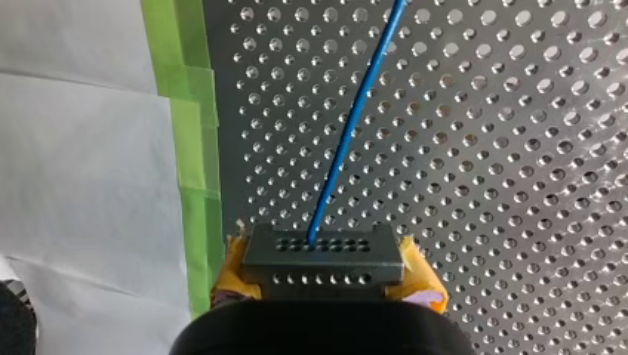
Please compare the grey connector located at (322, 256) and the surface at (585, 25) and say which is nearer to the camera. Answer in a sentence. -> It's the grey connector located at (322, 256).
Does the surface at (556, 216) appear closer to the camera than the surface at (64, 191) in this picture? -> Yes
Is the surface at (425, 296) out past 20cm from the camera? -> No
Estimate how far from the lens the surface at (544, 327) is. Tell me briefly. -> Approximately 37.2cm.
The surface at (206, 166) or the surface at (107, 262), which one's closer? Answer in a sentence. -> Pretty sure it's the surface at (206, 166).
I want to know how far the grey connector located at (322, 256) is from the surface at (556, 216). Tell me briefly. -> Just about 26.9cm.
